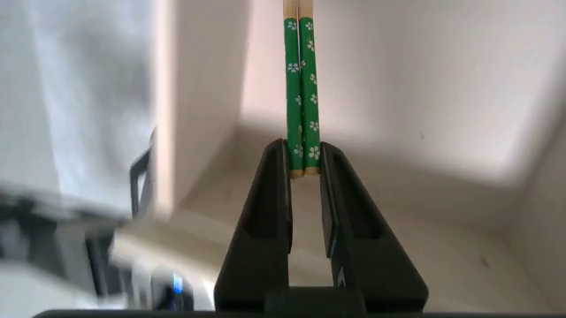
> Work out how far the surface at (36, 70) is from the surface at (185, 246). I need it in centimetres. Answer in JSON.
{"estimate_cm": 104}
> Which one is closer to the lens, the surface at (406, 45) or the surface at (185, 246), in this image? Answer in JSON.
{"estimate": "surface at (185, 246)"}
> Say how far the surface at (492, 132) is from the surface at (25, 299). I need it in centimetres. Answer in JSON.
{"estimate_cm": 166}
